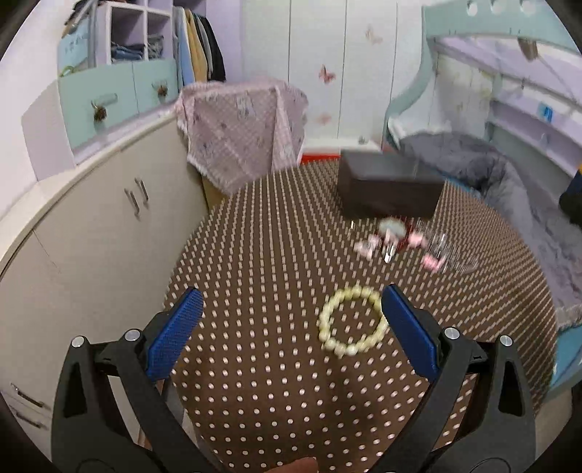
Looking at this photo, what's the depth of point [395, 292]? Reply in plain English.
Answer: Along the camera's viewing axis, point [395, 292] is 9.8 cm out.
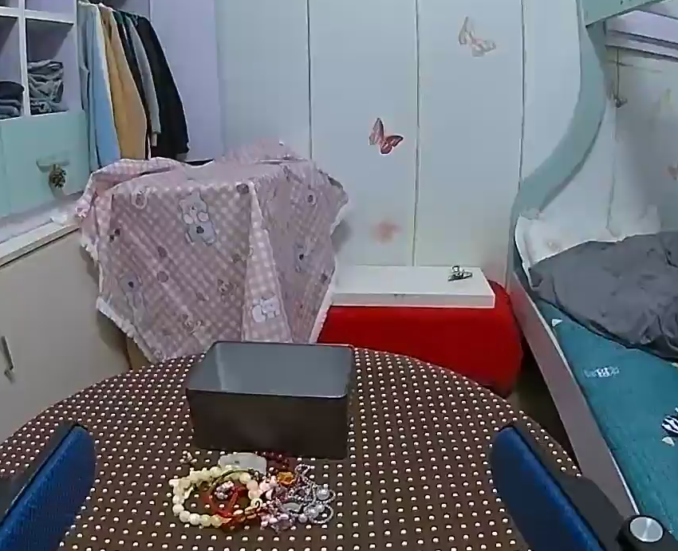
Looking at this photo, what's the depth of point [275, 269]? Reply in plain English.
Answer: Along the camera's viewing axis, point [275, 269] is 116.9 cm out.
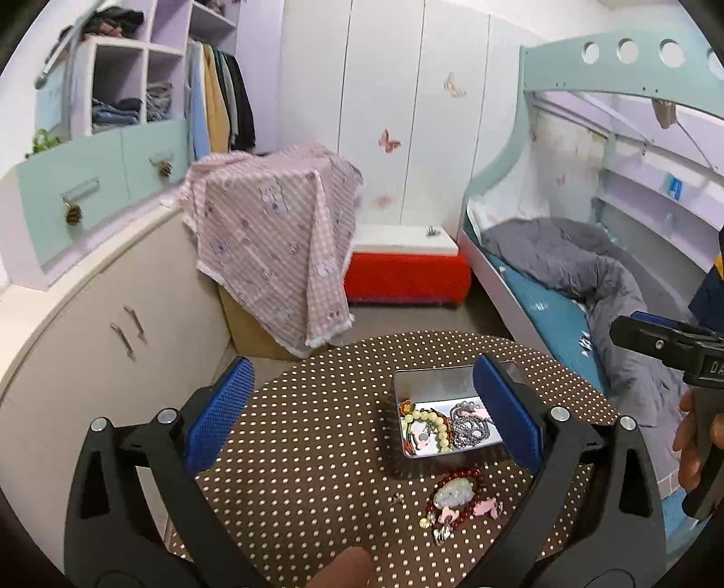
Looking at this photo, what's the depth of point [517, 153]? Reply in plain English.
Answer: Along the camera's viewing axis, point [517, 153] is 139.2 cm out.
